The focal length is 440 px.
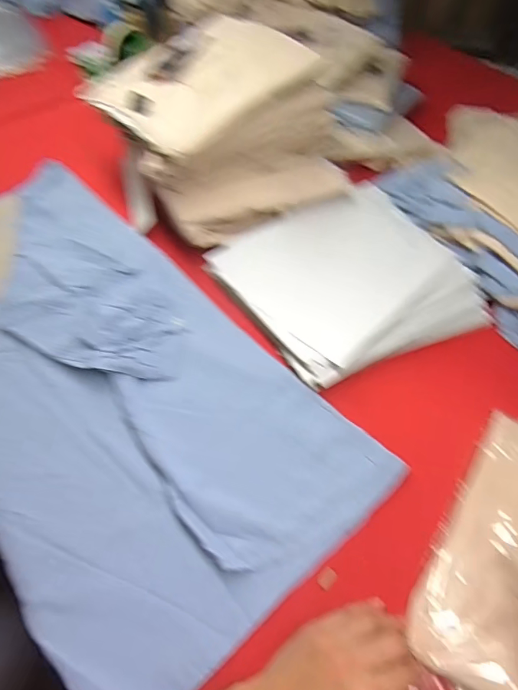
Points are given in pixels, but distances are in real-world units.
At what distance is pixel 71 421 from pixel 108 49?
74.9cm

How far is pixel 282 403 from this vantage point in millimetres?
480

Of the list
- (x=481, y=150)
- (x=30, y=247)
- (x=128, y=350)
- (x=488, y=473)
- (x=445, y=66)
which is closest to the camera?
(x=488, y=473)

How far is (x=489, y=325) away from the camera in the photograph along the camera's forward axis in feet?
1.826

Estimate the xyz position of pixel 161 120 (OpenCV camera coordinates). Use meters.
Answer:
(-0.118, -0.272, 0.528)

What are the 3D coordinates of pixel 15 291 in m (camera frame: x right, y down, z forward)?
(-0.308, -0.067, 0.549)

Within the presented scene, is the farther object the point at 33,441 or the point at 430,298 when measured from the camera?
the point at 430,298

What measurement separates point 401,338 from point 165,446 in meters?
0.292

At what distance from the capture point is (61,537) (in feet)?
1.337

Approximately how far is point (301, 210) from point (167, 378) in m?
0.308

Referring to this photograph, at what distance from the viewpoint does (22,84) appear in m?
0.852

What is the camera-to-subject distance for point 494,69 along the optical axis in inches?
41.47

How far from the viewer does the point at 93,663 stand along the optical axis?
1.176ft

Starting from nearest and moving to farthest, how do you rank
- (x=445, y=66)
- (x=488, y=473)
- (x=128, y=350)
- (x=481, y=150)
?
(x=488, y=473) < (x=128, y=350) < (x=481, y=150) < (x=445, y=66)

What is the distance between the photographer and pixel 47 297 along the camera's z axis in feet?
1.785

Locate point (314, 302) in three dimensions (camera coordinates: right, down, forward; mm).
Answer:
(70, -54, 549)

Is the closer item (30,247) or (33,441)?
(33,441)

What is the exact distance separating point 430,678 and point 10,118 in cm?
101.2

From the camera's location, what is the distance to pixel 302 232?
608 millimetres

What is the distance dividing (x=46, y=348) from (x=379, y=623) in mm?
440

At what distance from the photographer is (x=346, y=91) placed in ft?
2.468

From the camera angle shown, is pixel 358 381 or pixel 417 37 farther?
pixel 417 37

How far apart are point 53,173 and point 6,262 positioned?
20.0 centimetres
